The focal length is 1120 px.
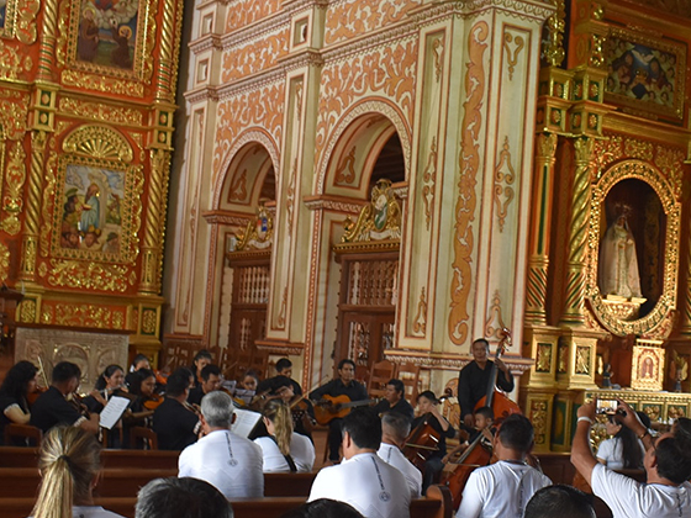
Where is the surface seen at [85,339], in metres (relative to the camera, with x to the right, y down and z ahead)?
(-4.05, 1.26, 17.72)

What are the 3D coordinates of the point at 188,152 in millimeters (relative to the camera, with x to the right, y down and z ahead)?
(-2708, -1841, 19507)

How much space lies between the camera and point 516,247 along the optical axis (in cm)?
1325

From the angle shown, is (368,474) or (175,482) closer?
(175,482)

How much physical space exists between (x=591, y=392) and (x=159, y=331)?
8832 mm

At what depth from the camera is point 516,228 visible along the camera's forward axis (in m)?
13.3

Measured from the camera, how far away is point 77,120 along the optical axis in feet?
63.0

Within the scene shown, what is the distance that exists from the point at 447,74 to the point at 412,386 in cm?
377

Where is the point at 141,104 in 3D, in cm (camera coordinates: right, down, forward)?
(-355, -270, 1972)

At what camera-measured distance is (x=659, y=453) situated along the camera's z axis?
4.49 metres

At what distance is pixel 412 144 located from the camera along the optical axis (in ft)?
46.2

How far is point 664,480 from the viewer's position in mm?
4499

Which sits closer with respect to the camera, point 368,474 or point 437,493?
point 368,474

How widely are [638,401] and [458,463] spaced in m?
6.18

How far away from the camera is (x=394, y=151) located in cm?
1639

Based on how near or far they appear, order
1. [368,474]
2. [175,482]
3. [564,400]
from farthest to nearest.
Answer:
[564,400] > [368,474] > [175,482]

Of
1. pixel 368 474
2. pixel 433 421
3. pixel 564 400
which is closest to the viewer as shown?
pixel 368 474

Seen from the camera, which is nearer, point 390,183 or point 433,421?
point 433,421

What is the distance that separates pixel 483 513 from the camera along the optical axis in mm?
5169

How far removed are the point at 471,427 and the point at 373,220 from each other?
5.75 metres

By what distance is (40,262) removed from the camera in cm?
1876

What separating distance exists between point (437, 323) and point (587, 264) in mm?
2263

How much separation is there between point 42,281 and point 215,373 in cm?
912
